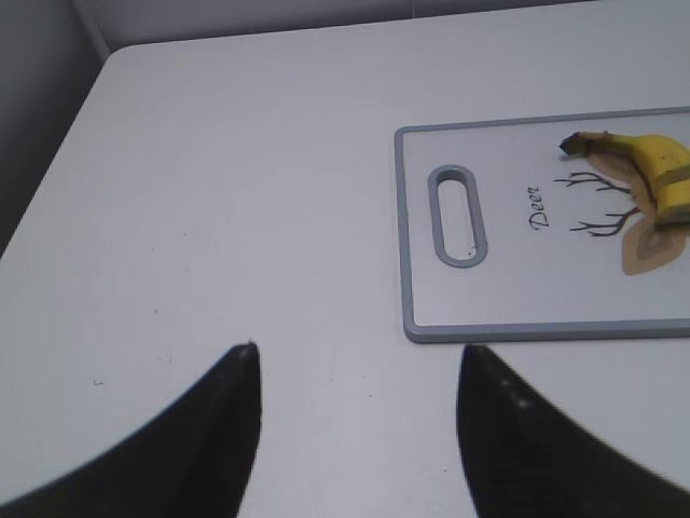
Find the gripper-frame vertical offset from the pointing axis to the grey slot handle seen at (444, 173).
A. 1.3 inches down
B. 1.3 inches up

A.

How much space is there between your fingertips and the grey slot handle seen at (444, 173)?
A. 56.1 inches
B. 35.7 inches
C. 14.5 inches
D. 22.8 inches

C.

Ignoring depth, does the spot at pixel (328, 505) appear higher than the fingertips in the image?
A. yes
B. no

B.

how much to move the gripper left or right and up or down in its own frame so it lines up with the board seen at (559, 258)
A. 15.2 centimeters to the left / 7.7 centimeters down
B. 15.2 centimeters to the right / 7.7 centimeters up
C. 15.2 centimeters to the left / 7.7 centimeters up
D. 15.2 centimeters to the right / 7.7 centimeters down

D.

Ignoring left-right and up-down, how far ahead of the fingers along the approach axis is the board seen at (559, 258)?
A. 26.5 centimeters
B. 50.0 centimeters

A.

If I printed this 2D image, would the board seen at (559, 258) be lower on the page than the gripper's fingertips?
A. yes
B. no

B.

